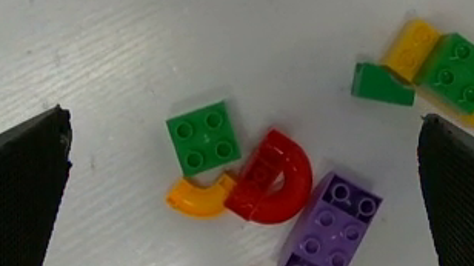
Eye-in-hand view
A grasp on the red arch requires a jaw opening of about 39 mm.
The scene depth at the red arch is 323 mm.
